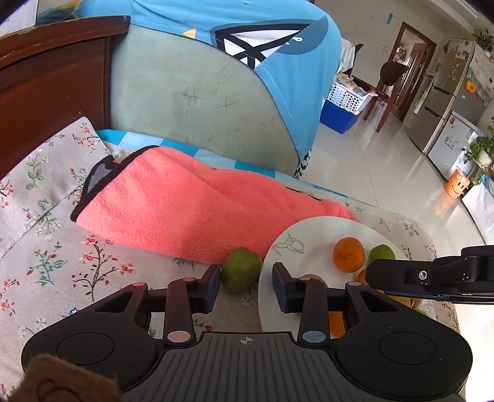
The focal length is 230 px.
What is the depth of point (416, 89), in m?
2.961
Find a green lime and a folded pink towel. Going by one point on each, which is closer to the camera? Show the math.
Green lime: pixel (241, 273), depth ≈ 16.1 cm
Folded pink towel: pixel (185, 203), depth ≈ 18.9 cm
Comparison: 16.1 < 18.9
Closer: green lime
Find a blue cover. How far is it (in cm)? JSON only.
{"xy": [293, 82], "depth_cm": 23.8}
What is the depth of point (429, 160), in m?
2.130
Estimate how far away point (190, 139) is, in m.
0.320
